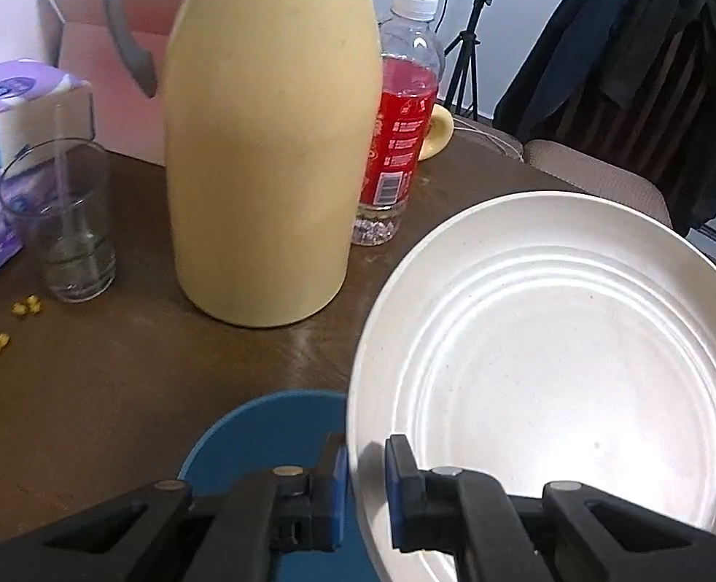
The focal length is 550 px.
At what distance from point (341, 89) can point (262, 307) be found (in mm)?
169

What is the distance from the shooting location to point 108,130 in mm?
501

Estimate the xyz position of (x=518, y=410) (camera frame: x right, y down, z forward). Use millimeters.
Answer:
(57, 42, 185)

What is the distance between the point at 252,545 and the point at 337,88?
0.25 m

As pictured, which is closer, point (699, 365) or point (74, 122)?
point (699, 365)

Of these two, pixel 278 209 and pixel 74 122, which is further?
pixel 74 122

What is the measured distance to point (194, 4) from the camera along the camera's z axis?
0.26 metres

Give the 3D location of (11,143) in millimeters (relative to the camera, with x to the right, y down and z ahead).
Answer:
(-261, -114, 340)

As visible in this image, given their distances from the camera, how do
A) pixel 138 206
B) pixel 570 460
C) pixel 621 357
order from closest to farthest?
1. pixel 570 460
2. pixel 621 357
3. pixel 138 206

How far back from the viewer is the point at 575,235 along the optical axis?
212mm

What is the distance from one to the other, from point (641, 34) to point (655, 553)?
1157mm

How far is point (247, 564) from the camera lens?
0.221 feet

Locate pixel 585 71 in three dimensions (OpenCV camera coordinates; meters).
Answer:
(0.473, -0.466, 1.011)

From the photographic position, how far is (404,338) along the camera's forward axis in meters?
0.18

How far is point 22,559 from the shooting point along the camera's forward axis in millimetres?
60

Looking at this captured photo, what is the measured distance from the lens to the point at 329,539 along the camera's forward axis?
9.9 centimetres

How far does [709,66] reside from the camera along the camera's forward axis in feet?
2.97

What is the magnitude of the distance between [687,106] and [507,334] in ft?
3.74

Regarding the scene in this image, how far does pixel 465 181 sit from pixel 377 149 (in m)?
0.20

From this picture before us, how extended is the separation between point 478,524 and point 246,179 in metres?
0.26

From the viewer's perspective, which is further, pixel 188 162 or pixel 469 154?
pixel 469 154

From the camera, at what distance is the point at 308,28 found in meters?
0.25

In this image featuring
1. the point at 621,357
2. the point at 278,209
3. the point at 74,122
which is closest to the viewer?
the point at 621,357
